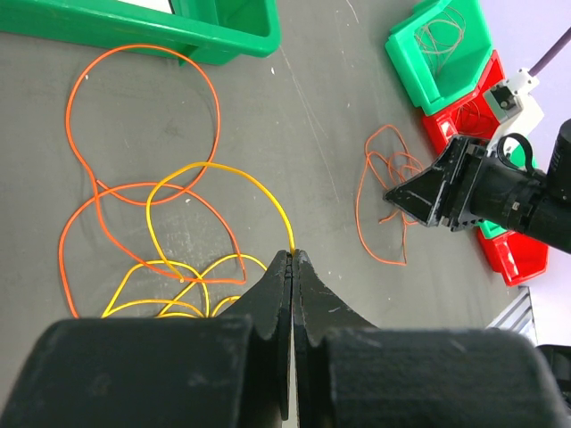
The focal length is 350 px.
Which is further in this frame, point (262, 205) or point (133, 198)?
point (262, 205)

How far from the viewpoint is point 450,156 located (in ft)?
1.17

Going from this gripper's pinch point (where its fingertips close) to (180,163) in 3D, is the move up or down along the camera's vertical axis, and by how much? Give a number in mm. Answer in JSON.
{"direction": "up", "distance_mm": 58}

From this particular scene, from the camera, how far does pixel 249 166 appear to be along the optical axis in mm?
310

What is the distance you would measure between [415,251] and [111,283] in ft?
1.25

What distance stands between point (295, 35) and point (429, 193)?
0.730 ft

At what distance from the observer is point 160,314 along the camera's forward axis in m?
0.24

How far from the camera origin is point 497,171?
340mm

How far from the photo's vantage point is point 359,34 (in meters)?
0.44

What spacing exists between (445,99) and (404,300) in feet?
0.91

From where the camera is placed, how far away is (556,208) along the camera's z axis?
0.30 metres

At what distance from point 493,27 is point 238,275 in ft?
2.59

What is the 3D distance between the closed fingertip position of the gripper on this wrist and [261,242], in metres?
0.16

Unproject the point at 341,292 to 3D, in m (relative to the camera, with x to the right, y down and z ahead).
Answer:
(0.055, 0.083, 0.372)

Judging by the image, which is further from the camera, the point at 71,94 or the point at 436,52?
the point at 436,52

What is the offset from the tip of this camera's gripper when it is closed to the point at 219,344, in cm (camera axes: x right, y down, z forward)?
(-0.8, -0.7, -11.7)

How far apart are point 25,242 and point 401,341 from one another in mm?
234

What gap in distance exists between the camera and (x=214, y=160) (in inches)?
11.31

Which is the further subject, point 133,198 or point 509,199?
point 509,199

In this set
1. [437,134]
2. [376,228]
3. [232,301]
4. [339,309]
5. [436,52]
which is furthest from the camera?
[436,52]

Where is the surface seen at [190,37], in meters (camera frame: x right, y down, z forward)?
(-0.063, -0.112, 0.219)

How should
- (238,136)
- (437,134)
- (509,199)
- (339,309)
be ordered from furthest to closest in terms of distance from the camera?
(437,134), (509,199), (238,136), (339,309)

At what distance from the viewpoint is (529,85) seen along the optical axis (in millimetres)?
328

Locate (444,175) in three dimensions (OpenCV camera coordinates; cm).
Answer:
(16.1, -4.1, 36.0)

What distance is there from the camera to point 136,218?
24.2cm

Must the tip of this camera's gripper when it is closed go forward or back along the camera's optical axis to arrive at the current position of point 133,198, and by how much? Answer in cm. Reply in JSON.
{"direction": "forward", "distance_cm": 9.3}

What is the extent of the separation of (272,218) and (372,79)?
25.2 cm
